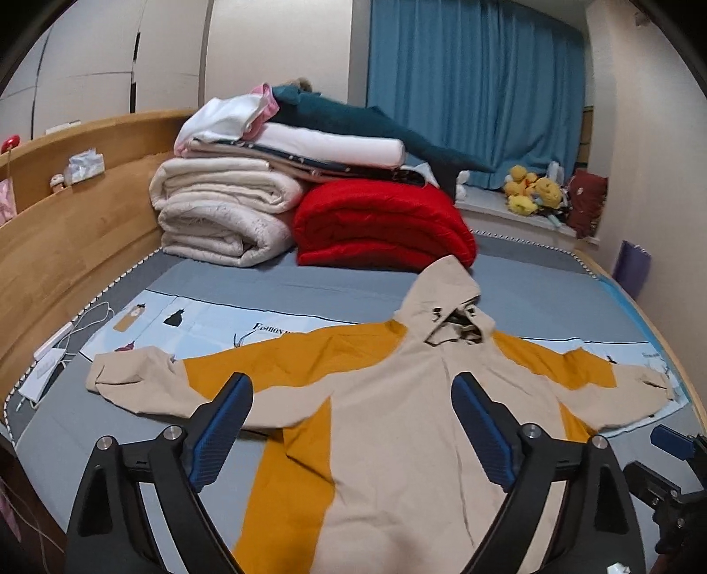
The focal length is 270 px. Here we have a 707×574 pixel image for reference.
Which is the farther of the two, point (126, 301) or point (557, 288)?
point (557, 288)

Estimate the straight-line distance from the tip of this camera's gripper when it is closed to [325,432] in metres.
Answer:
0.284

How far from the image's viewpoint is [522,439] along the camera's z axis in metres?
0.065

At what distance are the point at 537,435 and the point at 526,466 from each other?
14 mm

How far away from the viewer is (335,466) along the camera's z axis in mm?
321

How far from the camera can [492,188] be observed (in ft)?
5.302

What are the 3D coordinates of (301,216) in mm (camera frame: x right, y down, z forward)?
(-145, -239, 740)

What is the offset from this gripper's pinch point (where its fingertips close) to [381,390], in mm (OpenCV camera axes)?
(50, 118, 312)

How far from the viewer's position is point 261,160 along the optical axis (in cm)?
74.1

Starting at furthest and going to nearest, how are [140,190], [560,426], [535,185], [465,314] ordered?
[535,185] → [140,190] → [465,314] → [560,426]

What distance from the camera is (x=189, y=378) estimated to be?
0.436 m

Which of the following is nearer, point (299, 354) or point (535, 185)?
point (299, 354)

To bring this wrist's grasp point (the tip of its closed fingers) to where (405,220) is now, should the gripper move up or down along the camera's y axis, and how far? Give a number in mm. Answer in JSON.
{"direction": "up", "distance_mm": 254}

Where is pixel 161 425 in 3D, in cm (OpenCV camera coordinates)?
(-33.3, 21.9, 35.2)

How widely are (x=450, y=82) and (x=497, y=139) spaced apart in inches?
20.35

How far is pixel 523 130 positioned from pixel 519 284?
4.784 ft

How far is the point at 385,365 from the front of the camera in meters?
0.481

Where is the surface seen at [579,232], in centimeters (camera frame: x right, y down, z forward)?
(123.0, -36.8, 105.1)

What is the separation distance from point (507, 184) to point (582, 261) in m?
0.585

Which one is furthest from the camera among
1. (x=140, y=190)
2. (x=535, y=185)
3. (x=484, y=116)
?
(x=484, y=116)

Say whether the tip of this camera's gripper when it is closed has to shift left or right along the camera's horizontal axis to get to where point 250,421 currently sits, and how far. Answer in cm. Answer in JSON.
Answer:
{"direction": "left", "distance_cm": 14.6}

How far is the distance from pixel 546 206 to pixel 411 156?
0.862 metres

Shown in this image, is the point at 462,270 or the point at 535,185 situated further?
the point at 535,185

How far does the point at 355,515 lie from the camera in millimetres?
267

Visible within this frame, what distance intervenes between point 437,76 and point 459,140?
0.493 metres

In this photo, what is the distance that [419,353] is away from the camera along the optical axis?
1.700 feet

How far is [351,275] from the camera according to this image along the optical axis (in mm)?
806
